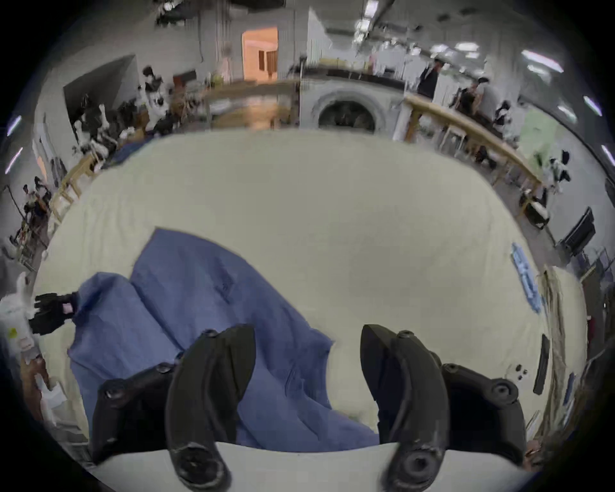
Q: Does the spot at pixel <302, 308> or the spot at pixel <180, 117> sit farther from the camera?
[A] the spot at pixel <180, 117> [B] the spot at pixel <302, 308>
A: A
Q: Does the spot at pixel <229, 122> or the spot at pixel <424, 243> sit farther from the camera?
[A] the spot at pixel <424, 243> [B] the spot at pixel <229, 122>
A: B
Q: Does the spot at pixel <352, 285> or the spot at pixel <359, 399> sit farther from the camera?
[A] the spot at pixel <359, 399> [B] the spot at pixel <352, 285>
A: B
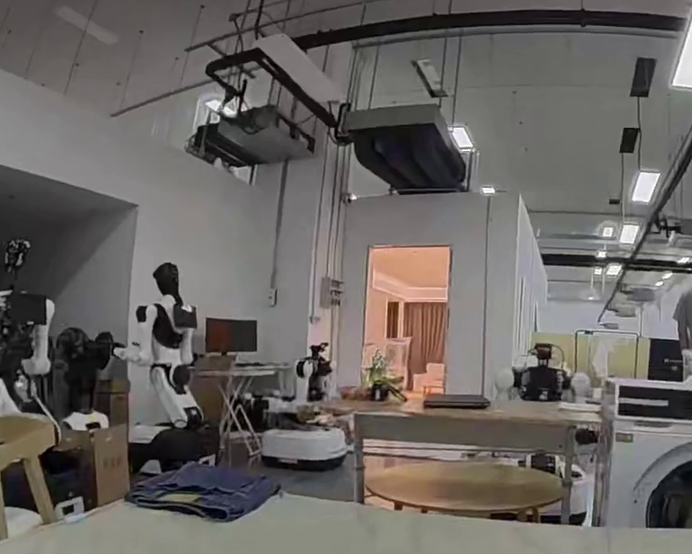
Q: Does the spot at pixel <410, 203> or the spot at pixel <168, 297> sit farther from the camera?
[A] the spot at pixel <168, 297> [B] the spot at pixel <410, 203>
A: B
Q: Does the spot at pixel <523, 87> or the spot at pixel <565, 482> sit farther from the camera?
[A] the spot at pixel <523, 87> [B] the spot at pixel <565, 482>
A: A
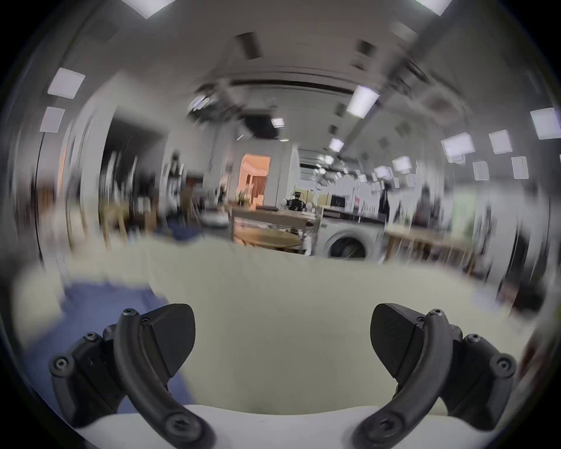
Q: Does the spot at pixel <297, 271> or the spot at pixel <216, 363> sit farther from the camera?
[A] the spot at pixel <216, 363> [B] the spot at pixel <297, 271>
A: B
Q: Does the spot at pixel <299, 336> or the spot at pixel <292, 247> sit farther from the camera?
[A] the spot at pixel <292, 247> [B] the spot at pixel <299, 336>
A: A
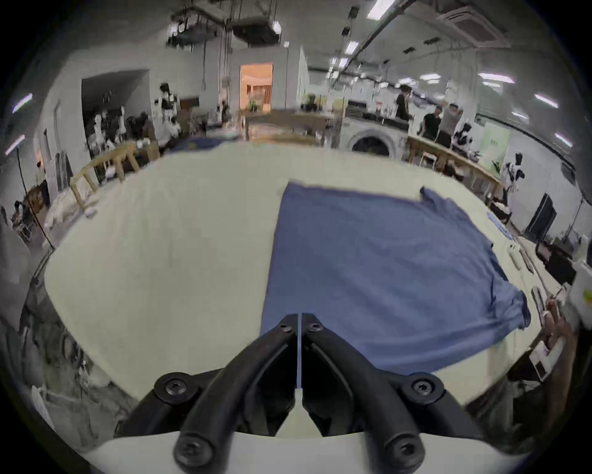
Q: Does the spot at pixel <317, 118> or the spot at pixel <197, 311> sit farther from the camera?
[A] the spot at pixel <197, 311> [B] the spot at pixel <317, 118>
A: B
Q: Does the spot at pixel <188, 109> or the spot at pixel <209, 358> sit farther from the camera?
[A] the spot at pixel <188, 109> [B] the spot at pixel <209, 358>
A: A
